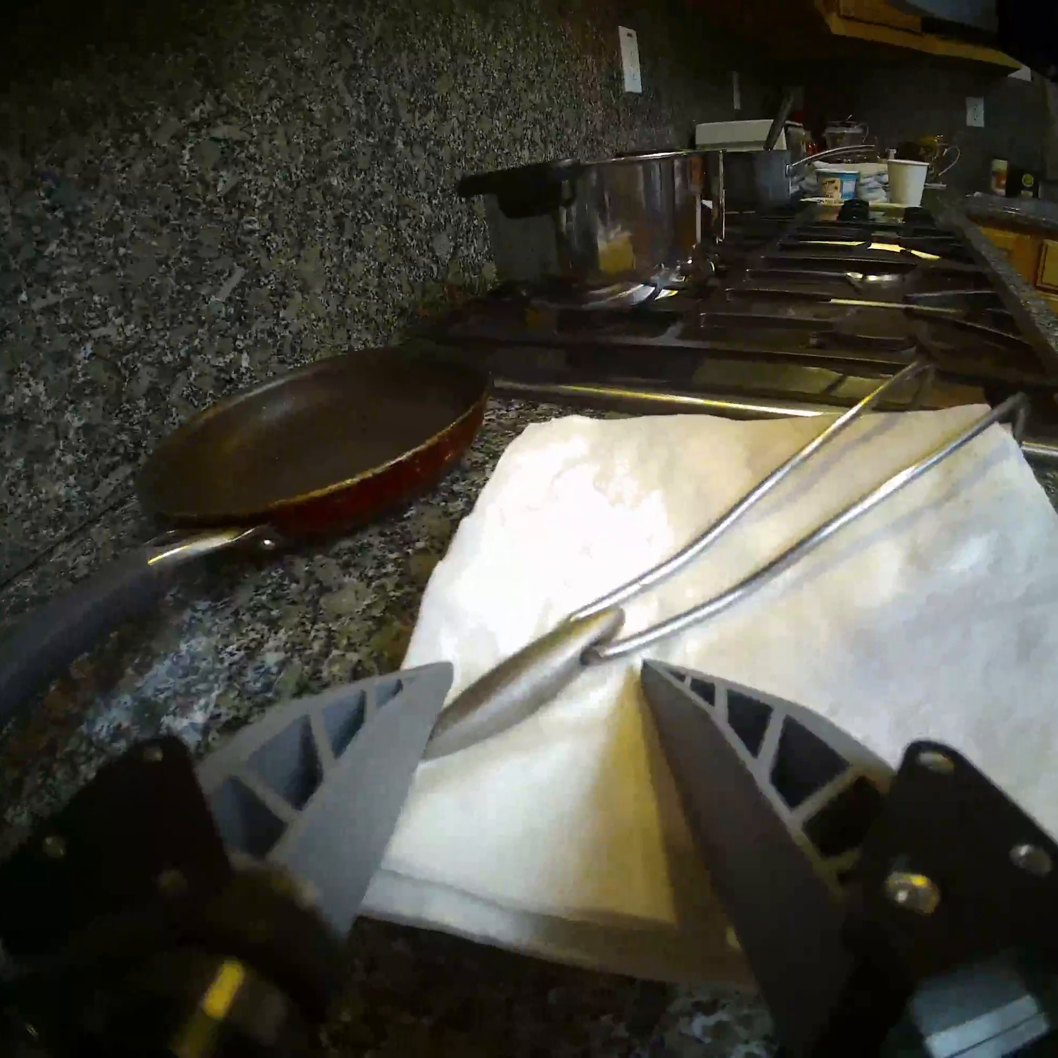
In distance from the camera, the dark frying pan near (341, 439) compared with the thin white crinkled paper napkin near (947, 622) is farther.
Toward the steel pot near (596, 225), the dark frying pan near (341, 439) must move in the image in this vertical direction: up.
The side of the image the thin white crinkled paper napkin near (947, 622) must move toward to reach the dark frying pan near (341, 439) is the left.
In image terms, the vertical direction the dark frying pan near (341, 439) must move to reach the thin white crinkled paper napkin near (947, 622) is down.
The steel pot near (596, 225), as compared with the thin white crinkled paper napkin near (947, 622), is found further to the left in the image.
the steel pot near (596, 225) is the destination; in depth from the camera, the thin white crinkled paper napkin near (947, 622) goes farther
